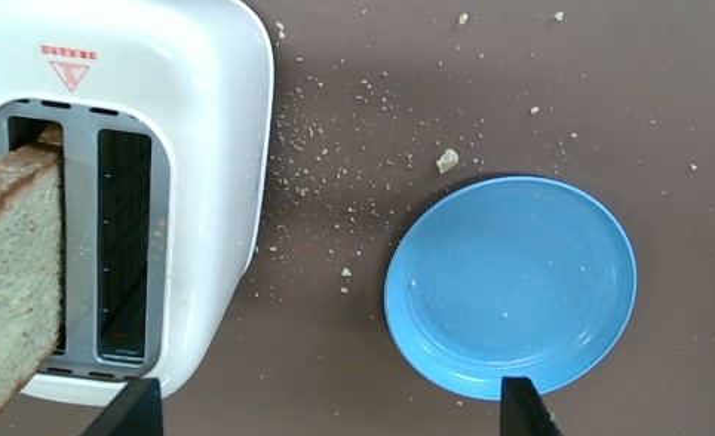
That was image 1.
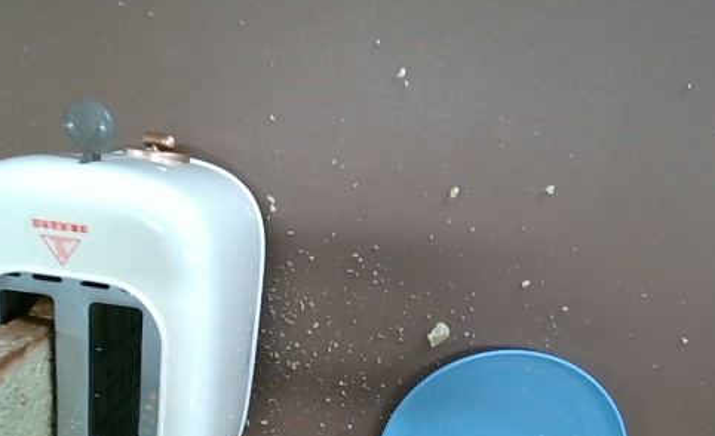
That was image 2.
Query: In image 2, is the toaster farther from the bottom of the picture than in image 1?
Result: No.
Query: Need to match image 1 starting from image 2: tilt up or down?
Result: Down.
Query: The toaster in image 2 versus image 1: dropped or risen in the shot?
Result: Dropped.
